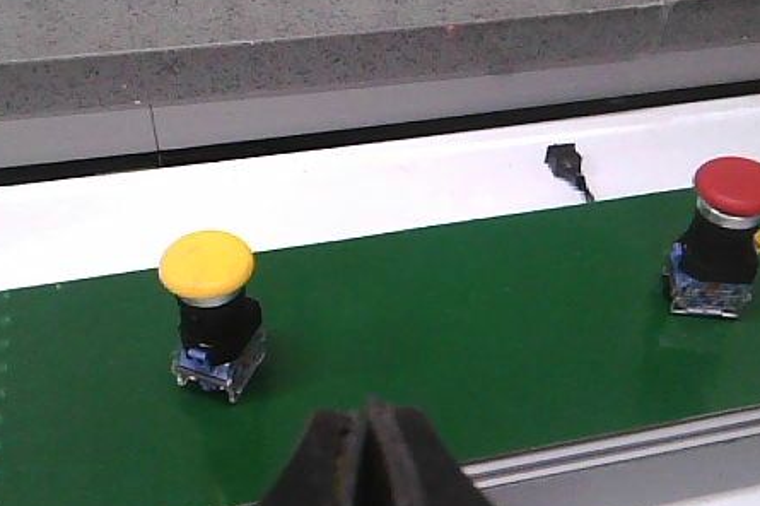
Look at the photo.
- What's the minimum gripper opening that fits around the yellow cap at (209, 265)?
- Best guess: 1.5 inches.
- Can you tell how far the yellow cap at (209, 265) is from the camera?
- About 13.2 inches from the camera.
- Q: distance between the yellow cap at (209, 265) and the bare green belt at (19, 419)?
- 4.6 inches
